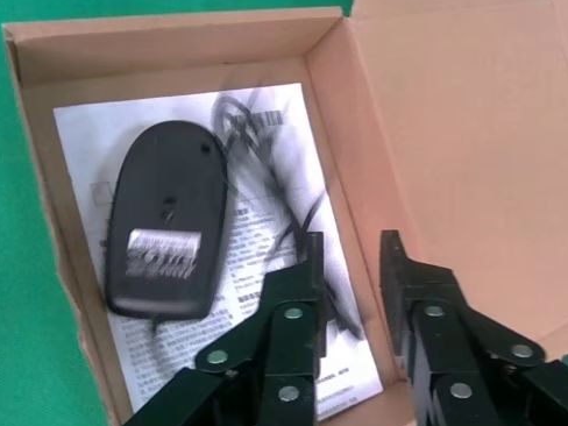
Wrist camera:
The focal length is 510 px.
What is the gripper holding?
The gripper doesn't appear to be holding anything.
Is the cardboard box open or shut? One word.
Open
What distance is the printed leaflet seen at (238, 249) from the camera at? Roughly is fine. Tell me briefly.
It's roughly 12 inches from the lens.
Distance between the printed leaflet seen at (238, 249) and the spot at (6, 399) please
Roughly is fine. Tell me briefly.
About 5 inches apart.
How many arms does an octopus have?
An octopus has eight arms.
How far is the spot at (476, 175) from where the picture was taken? Roughly is fine. Tell me briefly.
Somewhere near 12 inches.
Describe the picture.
A black gripper is over a cardboard box on a green surface, with a black mouse-shaped device, its cable and a printed sheet inside.
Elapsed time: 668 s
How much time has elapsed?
668 seconds have elapsed.
